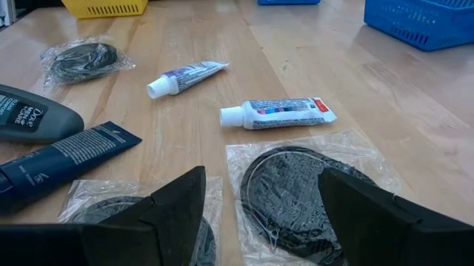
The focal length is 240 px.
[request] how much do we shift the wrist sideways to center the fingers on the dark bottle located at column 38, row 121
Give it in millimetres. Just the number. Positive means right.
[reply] -172
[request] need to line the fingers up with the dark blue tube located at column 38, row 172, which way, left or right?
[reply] left
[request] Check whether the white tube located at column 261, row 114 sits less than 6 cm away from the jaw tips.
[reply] No
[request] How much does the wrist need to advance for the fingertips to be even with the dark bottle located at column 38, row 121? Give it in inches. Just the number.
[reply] 4
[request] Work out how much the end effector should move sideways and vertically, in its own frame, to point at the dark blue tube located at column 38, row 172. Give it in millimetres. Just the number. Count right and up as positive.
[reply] [-141, -22]
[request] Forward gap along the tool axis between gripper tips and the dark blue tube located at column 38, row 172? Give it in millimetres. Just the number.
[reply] 43
